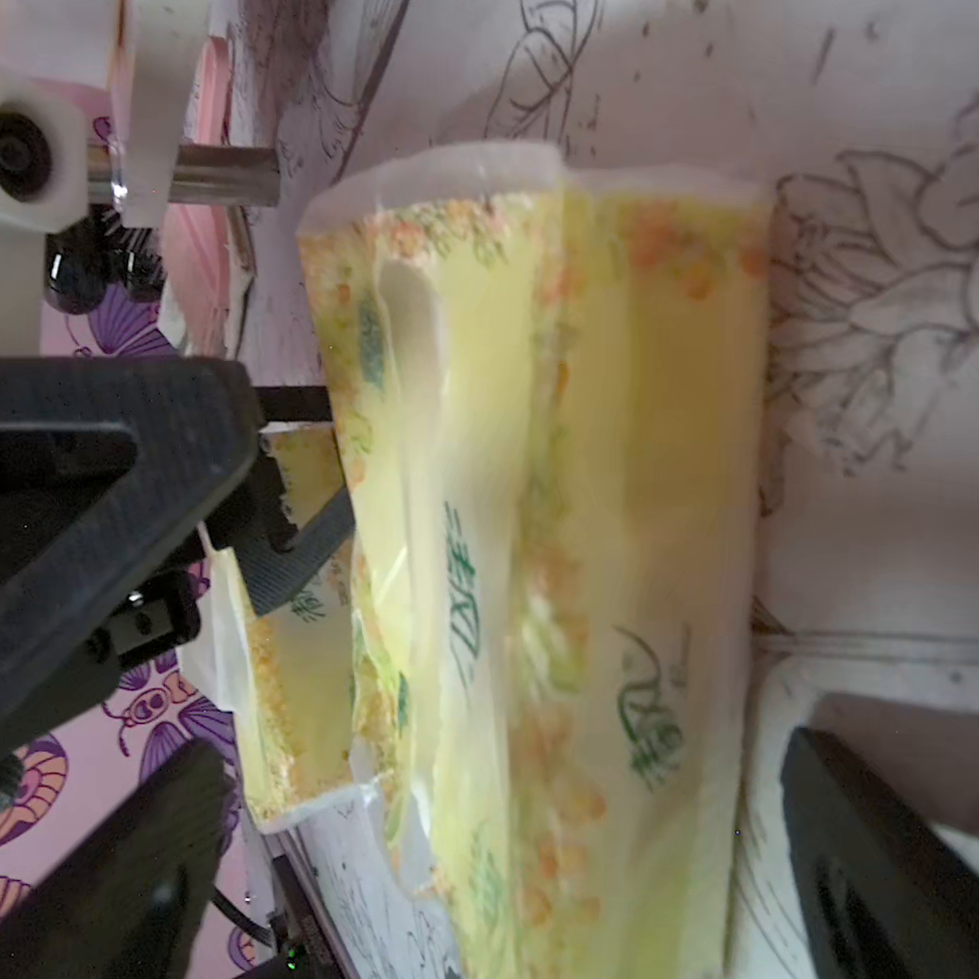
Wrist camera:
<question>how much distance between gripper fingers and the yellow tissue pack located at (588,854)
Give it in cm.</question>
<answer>1.4</answer>
